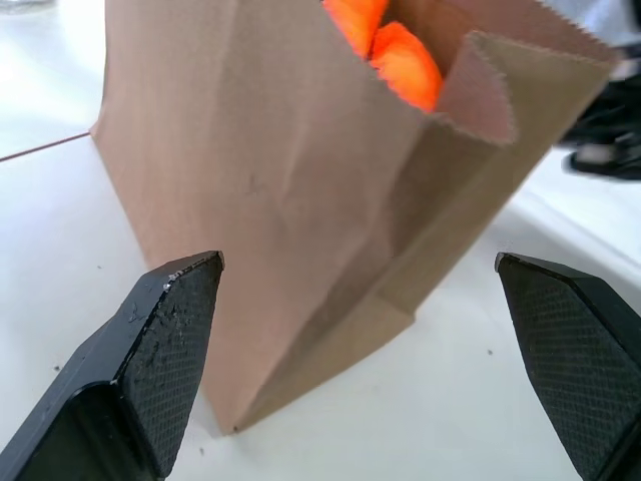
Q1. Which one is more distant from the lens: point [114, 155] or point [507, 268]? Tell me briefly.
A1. point [114, 155]

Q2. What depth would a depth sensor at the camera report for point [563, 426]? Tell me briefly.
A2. Looks like 7.4 centimeters.

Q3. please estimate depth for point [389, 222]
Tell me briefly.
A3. Roughly 7.9 centimeters from the viewpoint.

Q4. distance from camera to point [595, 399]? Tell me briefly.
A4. Somewhere near 6.6 centimeters.

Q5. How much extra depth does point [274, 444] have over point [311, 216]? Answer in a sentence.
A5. I'd say 6.1 centimeters.

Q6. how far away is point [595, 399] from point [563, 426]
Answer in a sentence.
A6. That's roughly 1.2 centimeters.

